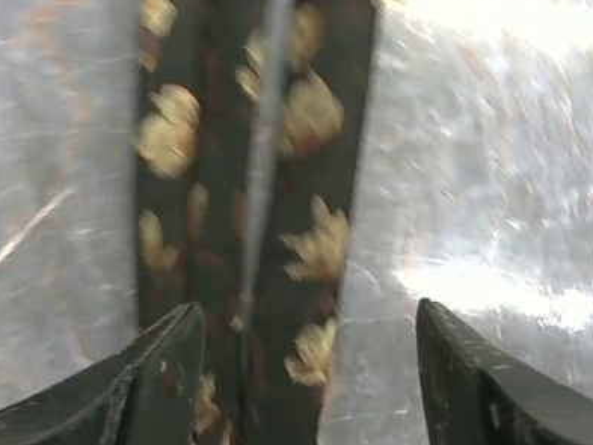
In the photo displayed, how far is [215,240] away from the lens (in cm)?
22.5

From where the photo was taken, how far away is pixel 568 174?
220 millimetres

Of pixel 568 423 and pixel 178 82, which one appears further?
pixel 178 82

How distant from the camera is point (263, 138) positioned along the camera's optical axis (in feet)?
0.733

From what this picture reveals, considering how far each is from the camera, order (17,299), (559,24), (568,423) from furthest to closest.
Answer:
(17,299)
(559,24)
(568,423)

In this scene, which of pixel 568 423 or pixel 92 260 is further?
pixel 92 260

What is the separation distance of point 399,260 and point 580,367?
0.279 ft

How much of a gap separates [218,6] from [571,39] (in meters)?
0.129

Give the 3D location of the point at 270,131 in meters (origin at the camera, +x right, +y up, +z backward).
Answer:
(-0.009, 0.034, -0.223)

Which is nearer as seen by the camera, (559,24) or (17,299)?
(559,24)

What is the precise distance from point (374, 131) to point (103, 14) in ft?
0.356

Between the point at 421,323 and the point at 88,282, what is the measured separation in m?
0.146

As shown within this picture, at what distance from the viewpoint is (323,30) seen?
0.709 feet

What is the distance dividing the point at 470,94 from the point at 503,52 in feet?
0.063

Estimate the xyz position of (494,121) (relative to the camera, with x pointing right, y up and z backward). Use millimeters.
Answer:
(74, 38, -219)

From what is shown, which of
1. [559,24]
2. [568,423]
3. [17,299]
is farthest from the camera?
[17,299]

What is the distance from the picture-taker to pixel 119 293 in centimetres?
23.3

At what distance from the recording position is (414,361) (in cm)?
23.2

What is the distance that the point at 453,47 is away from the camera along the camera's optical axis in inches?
8.53

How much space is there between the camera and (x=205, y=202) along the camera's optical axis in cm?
22.3

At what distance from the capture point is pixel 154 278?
22.8 cm

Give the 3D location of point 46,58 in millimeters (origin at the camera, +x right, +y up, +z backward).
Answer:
(-93, 61, -223)

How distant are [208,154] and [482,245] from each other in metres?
0.109
